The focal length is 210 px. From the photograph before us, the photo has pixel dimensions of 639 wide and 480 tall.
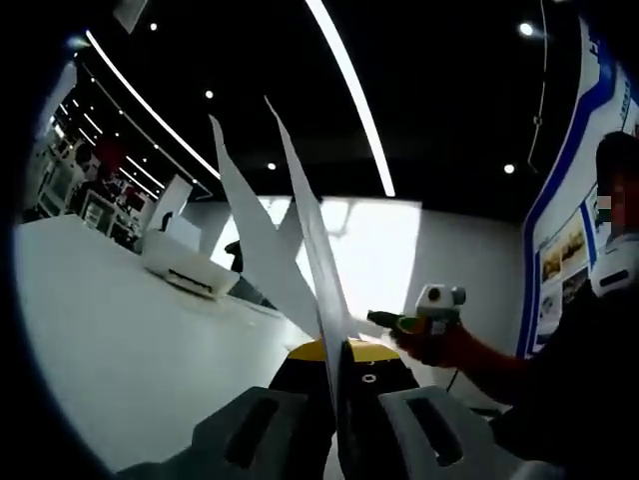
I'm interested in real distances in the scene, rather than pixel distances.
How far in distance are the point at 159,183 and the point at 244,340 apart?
6.603 m

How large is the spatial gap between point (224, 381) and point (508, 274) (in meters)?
2.807

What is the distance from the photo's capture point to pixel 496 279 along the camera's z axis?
1946 millimetres

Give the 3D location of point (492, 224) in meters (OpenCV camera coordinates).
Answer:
(2.106, -0.213, 2.261)

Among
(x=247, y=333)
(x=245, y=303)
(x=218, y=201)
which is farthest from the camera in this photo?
(x=218, y=201)

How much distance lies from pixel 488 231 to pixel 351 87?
236.0cm

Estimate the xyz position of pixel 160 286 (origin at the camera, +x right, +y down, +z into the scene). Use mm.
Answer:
(-494, 129, 426)

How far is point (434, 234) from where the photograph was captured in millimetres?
2572

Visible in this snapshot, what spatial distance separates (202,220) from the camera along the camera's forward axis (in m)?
4.882

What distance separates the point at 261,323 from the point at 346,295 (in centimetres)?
205.9

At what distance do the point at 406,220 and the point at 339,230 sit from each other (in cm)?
100.1

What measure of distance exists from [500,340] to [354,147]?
3035 millimetres

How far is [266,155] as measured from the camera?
3.303 m

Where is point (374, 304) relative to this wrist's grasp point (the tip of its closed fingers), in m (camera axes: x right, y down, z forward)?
(0.476, 0.731, 2.344)

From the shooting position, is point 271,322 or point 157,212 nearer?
point 271,322

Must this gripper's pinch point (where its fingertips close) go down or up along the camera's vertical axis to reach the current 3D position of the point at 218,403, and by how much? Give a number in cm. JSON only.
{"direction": "down", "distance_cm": 10.0}

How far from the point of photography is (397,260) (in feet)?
8.583

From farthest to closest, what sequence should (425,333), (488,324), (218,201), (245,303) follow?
(218,201) > (488,324) > (245,303) > (425,333)

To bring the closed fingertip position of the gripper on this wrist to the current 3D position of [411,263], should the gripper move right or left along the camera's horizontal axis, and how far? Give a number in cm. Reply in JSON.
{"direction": "right", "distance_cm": 95.3}

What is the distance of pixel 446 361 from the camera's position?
292 millimetres

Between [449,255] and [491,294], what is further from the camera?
[449,255]

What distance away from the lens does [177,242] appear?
58.2 centimetres

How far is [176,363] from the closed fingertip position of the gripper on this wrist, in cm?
19.7

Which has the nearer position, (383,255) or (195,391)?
(195,391)

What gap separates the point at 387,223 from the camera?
292.7 cm

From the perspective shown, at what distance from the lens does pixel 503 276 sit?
1914 millimetres

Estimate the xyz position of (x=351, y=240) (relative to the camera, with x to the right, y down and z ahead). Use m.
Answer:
(0.226, 0.001, 3.018)
